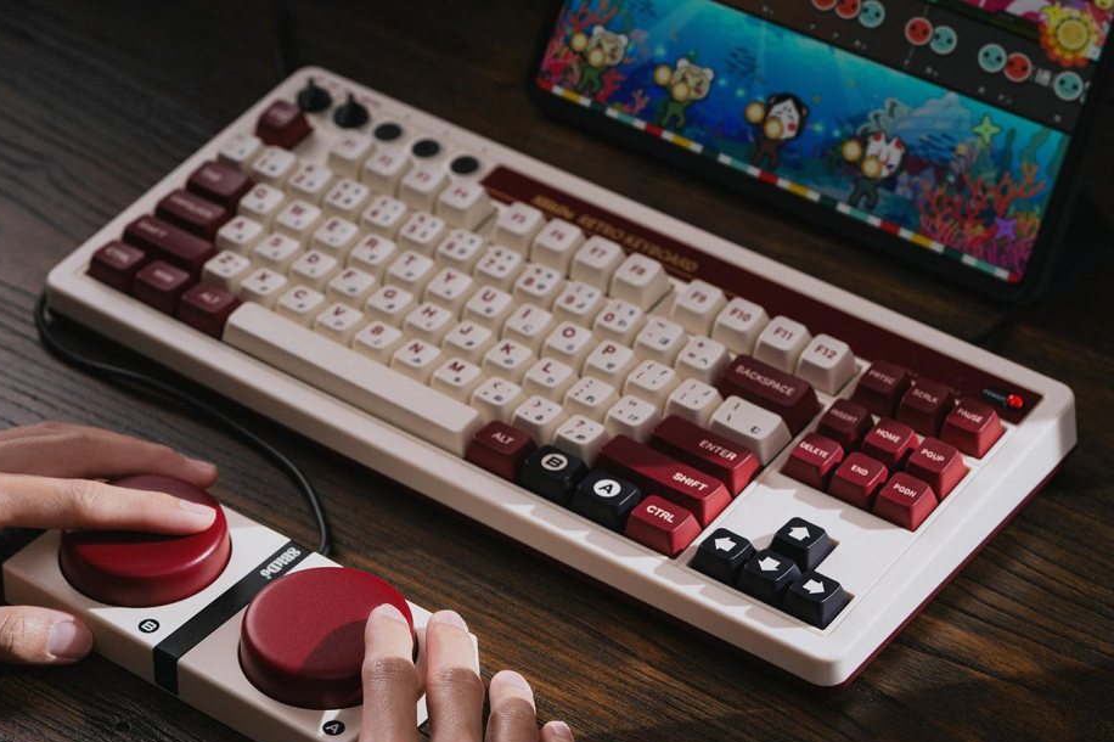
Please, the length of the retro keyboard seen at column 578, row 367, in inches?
13.9
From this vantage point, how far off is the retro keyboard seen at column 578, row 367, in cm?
95.5
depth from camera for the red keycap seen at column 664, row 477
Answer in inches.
35.5
